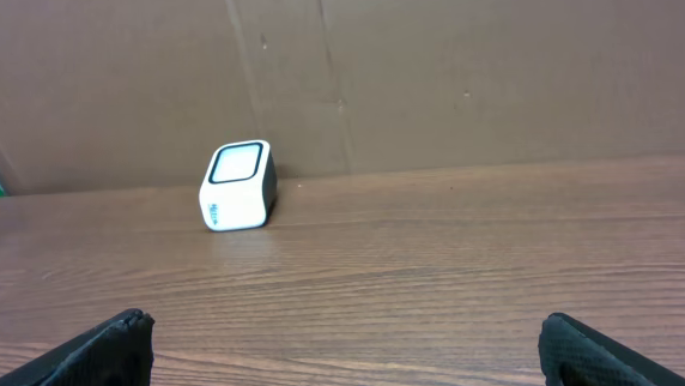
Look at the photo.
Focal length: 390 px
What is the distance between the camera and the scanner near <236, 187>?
20.7 in
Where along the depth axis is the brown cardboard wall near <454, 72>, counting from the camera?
21.7 in
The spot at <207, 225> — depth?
21.5 in
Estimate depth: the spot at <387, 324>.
13.5 in
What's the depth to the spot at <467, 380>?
11.1 in
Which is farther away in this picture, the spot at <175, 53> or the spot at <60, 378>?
the spot at <175, 53>
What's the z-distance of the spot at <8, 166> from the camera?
33.9 in
